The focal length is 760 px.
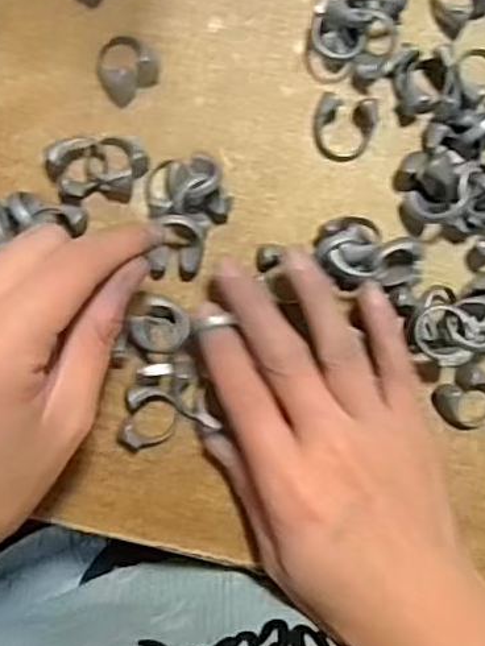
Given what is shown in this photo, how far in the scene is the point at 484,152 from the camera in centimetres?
31.2

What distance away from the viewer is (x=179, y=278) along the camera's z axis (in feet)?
1.009

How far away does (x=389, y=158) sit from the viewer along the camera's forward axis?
31.0 cm

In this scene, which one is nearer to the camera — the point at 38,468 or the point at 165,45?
the point at 38,468

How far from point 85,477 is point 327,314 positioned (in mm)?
119

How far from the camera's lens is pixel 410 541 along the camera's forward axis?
0.899ft

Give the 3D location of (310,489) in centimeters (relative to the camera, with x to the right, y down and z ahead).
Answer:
(2.4, 5.8, 26.7)

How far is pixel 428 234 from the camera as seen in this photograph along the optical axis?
1.023ft

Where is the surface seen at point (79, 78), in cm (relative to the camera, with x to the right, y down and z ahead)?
(-6.5, -9.8, 30.2)

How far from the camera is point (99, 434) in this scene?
30.8cm

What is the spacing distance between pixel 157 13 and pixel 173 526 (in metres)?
0.207

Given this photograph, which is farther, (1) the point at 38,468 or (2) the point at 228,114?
(2) the point at 228,114

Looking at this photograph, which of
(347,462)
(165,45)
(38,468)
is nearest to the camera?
(38,468)

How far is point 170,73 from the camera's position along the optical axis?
303 millimetres

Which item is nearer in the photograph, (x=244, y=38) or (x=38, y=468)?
(x=38, y=468)

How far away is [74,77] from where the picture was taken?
0.302m

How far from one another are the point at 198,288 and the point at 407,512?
0.117 m

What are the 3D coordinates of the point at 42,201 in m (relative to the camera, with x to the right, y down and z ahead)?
(-0.079, -0.048, 0.301)

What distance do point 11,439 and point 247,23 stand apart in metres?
0.189

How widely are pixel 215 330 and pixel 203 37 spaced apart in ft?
0.392

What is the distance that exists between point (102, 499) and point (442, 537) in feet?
0.437

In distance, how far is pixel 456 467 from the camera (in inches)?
12.42

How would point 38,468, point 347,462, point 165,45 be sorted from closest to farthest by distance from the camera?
point 38,468
point 347,462
point 165,45
